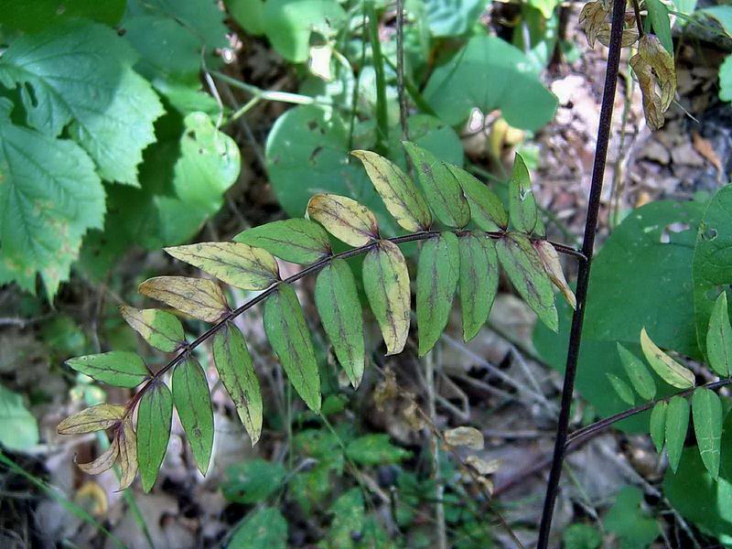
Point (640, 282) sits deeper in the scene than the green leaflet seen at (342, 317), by 3 inches.
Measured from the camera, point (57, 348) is 18 inches away.
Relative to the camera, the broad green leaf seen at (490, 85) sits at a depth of 15 inches.
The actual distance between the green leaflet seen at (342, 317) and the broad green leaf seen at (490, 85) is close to 7 inches.
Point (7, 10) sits 13 inches from the camera.
